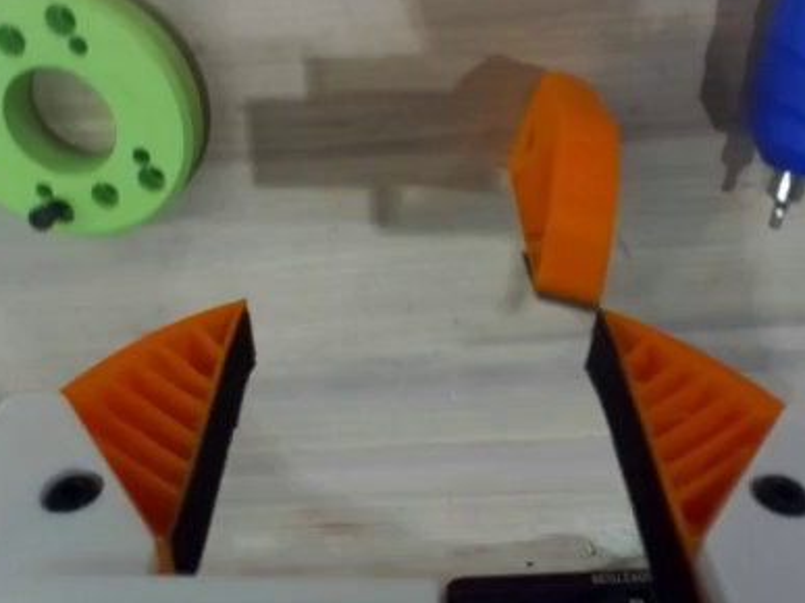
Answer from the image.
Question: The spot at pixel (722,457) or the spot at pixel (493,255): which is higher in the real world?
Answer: It's the spot at pixel (722,457).

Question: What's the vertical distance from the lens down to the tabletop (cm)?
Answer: The camera is at 27.5 cm.

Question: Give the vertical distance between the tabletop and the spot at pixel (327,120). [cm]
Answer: Its height is 0.0 cm.

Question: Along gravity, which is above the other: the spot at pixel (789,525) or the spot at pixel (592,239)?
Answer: It's the spot at pixel (789,525).

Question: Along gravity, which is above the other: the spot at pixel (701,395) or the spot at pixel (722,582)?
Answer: The spot at pixel (722,582) is higher.

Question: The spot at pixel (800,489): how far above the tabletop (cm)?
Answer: It's 21.3 cm up.

